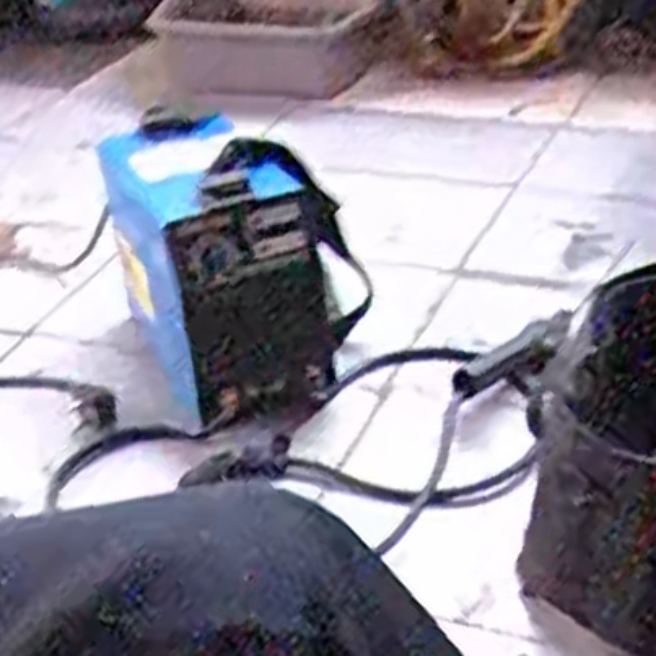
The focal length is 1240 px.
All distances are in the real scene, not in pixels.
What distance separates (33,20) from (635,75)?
1.031 meters

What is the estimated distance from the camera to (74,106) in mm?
2067

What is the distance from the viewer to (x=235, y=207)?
105.6 centimetres

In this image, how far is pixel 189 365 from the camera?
42.23 inches

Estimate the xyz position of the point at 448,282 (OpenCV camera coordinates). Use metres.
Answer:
(0.122, -0.046, 1.251)

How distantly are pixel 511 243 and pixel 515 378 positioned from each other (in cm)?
41.7

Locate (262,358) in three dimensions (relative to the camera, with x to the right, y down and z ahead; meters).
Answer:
(-0.057, 0.027, 1.082)

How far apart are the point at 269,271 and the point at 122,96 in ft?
3.578

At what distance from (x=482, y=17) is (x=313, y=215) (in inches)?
30.20

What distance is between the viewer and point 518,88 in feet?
5.794

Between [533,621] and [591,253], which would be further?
[591,253]

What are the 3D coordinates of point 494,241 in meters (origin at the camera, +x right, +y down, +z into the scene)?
(0.205, -0.107, 1.528)

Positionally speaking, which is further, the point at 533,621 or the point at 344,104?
the point at 344,104

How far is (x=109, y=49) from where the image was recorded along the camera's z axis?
6.775 ft

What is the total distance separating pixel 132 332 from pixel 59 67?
97.4 cm

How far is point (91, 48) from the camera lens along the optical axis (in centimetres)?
207.8

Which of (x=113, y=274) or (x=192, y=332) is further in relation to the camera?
(x=113, y=274)

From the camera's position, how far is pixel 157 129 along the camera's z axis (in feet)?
3.877

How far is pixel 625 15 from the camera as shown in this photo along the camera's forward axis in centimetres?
179.2

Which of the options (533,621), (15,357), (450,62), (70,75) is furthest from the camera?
(70,75)

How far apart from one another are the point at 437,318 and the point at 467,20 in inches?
27.66

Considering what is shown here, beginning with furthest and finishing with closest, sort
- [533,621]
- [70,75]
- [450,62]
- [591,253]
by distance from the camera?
[70,75] > [450,62] > [591,253] > [533,621]

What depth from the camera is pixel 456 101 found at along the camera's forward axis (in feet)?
5.910
